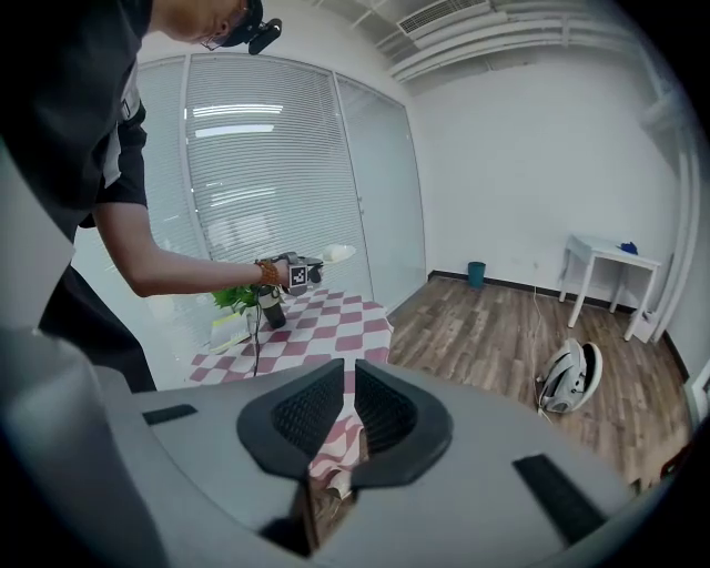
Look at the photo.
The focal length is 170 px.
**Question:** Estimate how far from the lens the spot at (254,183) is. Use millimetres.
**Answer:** 787 mm.

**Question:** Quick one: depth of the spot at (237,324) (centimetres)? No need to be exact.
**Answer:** Somewhere near 67 cm.

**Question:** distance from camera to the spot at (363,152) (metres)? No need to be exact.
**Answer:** 1.22 m or so.

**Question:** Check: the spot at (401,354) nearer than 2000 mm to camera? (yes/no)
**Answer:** Yes.

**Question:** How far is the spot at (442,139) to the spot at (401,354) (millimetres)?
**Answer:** The distance is about 2446 mm.

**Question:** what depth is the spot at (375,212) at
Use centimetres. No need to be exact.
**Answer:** It's 143 cm away.

